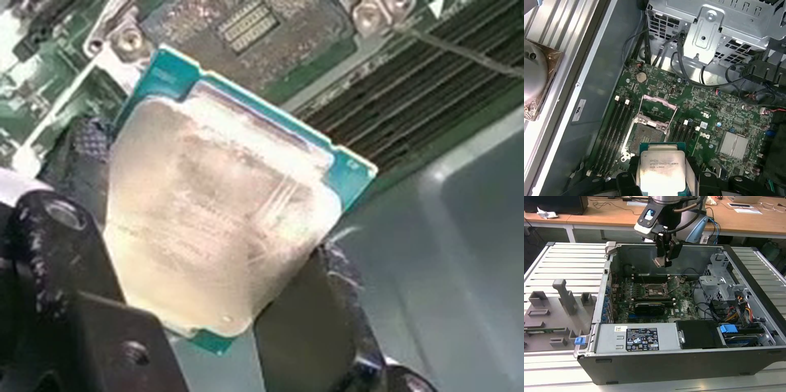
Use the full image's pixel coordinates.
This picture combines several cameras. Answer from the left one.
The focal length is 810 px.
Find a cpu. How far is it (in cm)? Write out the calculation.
Location: (212, 224)
Endpoints: (109, 151), (302, 264)
Apparent span = √((302 − 109)² + (264 − 151)²) = 224 px
True span ≈ 4.2 cm
Distance = focal length × true span / apparent span = 810 × 4.2 / 224 = 15.2 cm
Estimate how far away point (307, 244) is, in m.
0.15
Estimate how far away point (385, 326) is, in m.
0.28
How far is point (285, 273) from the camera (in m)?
0.15
